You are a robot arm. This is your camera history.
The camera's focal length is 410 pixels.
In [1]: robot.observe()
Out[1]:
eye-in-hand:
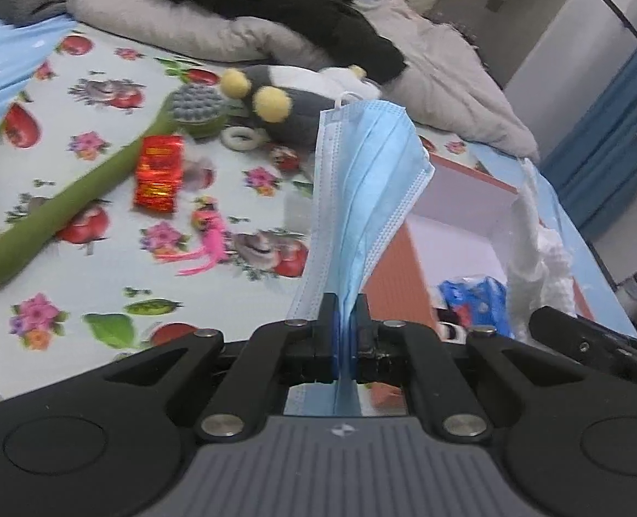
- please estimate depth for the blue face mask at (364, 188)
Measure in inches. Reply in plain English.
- 6 inches or so.
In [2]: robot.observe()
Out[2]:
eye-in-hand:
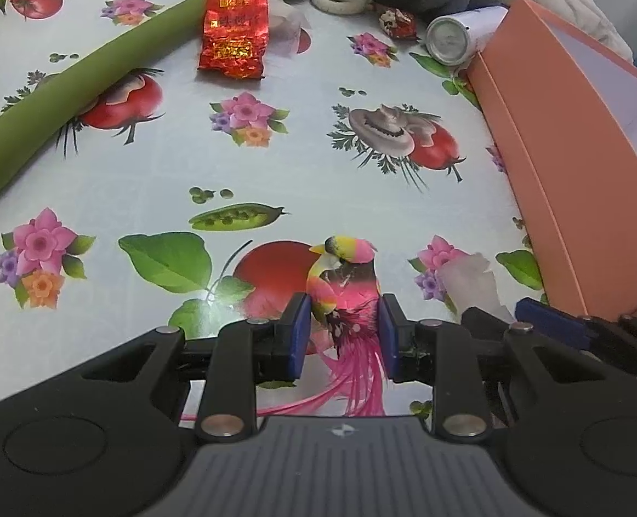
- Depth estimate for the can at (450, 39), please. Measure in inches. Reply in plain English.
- It's roughly 16 inches from the lens.
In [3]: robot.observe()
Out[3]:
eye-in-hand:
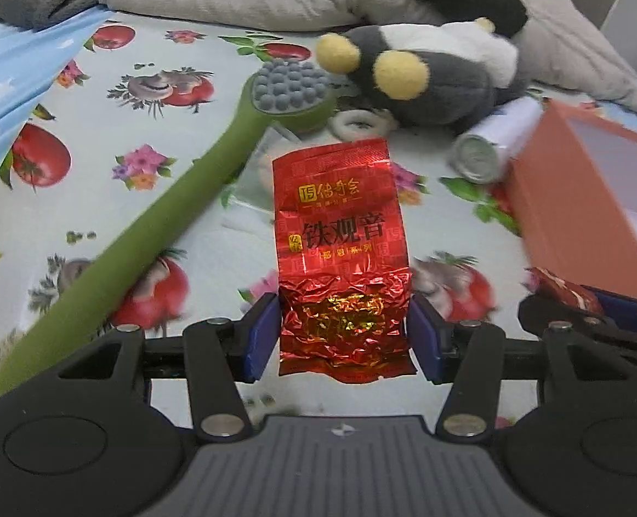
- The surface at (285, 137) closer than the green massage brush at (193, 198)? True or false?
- false
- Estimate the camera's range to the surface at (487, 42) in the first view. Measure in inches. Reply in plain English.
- The camera is 80 inches from the surface at (487, 42) in the first view.
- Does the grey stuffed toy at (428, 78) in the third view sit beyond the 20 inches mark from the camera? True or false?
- false
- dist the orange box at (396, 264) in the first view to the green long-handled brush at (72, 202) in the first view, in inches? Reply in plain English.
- Somewhere around 14 inches.
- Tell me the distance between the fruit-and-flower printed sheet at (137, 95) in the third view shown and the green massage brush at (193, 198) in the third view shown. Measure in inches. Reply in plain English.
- They're about 7 inches apart.
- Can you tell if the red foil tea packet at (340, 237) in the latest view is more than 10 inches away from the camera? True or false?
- false
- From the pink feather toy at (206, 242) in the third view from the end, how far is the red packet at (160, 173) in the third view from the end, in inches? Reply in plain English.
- It comes to 4 inches.
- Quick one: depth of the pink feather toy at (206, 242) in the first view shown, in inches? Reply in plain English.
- Close to 18 inches.
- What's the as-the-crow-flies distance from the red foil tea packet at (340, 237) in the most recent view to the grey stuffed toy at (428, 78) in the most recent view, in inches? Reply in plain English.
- Somewhere around 11 inches.
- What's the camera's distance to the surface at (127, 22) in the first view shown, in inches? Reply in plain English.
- The surface at (127, 22) in the first view shown sits about 25 inches away.
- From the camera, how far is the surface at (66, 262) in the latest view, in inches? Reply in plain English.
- The depth is 11 inches.
